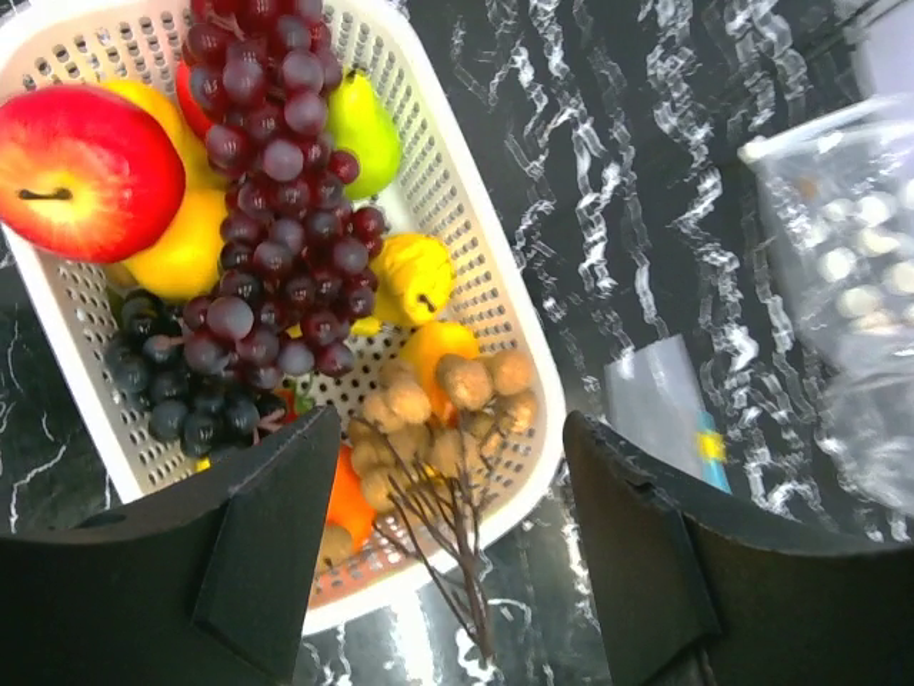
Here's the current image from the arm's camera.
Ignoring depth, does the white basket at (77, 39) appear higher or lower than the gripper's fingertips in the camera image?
Higher

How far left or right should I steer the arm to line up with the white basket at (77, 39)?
Left 0.21 m

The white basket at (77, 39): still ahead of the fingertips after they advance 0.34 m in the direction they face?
No

